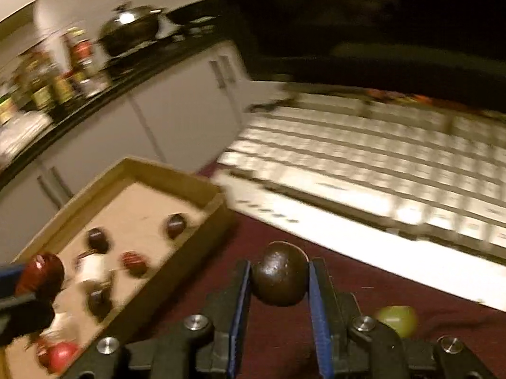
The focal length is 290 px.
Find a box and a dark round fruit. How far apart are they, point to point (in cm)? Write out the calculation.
Box: at (180, 261), depth ≈ 21.1 cm
Dark round fruit: at (279, 274), depth ≈ 11.0 cm
Difference in the image plane ≈ 7.7 cm
Depth difference = 21.1 - 11.0 = 10.1 cm
Distance = √(difference in the image plane² + depth difference²) = √(7.7² + 10.1²) = 12.7 cm
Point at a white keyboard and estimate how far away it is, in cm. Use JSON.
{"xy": [446, 185], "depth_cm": 19.2}
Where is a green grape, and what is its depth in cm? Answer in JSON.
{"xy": [397, 319], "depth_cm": 14.4}
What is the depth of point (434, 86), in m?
0.241
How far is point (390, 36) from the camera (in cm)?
23.1
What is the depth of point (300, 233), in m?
0.233
